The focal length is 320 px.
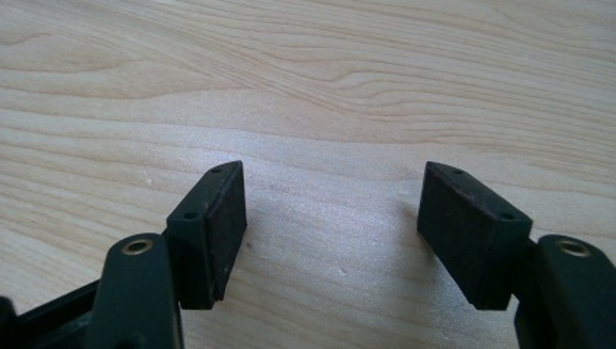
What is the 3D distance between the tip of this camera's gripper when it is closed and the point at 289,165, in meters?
0.02

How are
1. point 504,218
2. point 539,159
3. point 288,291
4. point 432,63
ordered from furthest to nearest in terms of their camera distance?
point 432,63
point 539,159
point 288,291
point 504,218

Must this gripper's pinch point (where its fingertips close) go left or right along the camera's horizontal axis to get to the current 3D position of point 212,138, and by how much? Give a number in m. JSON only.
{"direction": "left", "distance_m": 0.047}

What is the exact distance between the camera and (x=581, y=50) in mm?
154

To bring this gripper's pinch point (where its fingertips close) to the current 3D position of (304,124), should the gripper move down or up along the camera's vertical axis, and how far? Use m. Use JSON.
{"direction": "up", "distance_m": 0.027}

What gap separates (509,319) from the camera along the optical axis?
0.10 metres

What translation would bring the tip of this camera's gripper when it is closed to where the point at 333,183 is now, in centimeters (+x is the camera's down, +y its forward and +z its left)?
(-0.3, 0.5, -0.1)

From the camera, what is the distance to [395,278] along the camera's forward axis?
10.2 cm

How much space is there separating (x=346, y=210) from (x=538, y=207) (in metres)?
0.07

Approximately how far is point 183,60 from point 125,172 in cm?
6.1

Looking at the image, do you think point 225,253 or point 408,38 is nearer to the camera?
point 225,253

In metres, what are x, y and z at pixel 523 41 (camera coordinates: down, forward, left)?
(-0.066, 0.156, -0.108)

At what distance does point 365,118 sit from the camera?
0.433 feet

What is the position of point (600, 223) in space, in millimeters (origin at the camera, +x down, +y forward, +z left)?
(17, 112, -104)

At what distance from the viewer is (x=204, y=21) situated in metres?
0.16

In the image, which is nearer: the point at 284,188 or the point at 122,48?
the point at 284,188

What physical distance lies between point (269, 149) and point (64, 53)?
0.374 feet

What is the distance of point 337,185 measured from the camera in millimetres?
117

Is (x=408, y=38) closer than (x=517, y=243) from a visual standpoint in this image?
No

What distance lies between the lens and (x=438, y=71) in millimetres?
145

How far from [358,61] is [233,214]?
0.10 m

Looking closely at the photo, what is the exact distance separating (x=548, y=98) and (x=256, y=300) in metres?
0.15

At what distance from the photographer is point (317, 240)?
0.11m

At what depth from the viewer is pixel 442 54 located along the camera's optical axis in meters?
0.15

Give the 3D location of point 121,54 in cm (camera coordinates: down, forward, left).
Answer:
(-5.7, 14.9, 8.8)

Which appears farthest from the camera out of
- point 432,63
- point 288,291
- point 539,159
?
point 432,63

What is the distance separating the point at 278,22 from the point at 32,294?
149 mm
